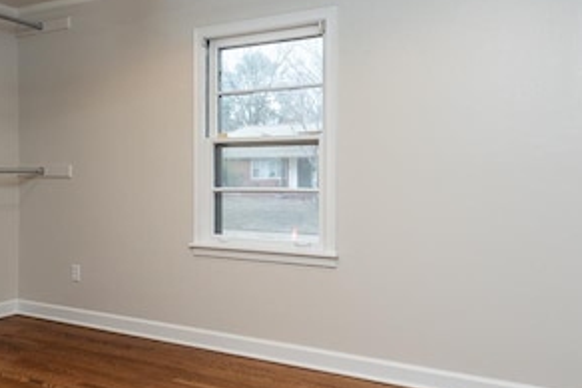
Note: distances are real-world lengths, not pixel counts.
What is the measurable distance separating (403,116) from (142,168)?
6.07 ft

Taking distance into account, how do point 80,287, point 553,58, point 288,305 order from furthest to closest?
1. point 80,287
2. point 288,305
3. point 553,58

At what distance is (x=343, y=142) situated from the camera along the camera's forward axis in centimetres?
388

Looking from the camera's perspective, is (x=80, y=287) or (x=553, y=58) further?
(x=80, y=287)

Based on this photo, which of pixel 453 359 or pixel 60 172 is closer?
pixel 453 359

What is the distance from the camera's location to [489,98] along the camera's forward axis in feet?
11.6

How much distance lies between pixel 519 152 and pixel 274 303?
64.8 inches

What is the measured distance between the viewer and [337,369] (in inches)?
154

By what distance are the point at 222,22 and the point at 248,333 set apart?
2.02 m

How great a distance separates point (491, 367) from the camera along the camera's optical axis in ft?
11.7

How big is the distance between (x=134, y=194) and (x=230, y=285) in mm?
992

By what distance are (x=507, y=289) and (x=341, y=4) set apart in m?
1.81

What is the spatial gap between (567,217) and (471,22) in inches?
42.9

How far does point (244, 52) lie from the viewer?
4.29 m

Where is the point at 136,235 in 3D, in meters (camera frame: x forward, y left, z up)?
(4.54, 1.12, -0.30)

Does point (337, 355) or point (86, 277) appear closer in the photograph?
point (337, 355)

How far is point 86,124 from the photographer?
4.71m

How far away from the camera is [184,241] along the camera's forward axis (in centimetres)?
436

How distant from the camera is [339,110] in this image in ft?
12.8

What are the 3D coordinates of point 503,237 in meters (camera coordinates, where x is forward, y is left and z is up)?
(3.52, -1.05, -0.23)

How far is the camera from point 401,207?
374 centimetres

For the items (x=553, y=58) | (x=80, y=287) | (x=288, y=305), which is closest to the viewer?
(x=553, y=58)

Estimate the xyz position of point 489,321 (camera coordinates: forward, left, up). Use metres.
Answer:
(3.55, -0.99, -0.66)
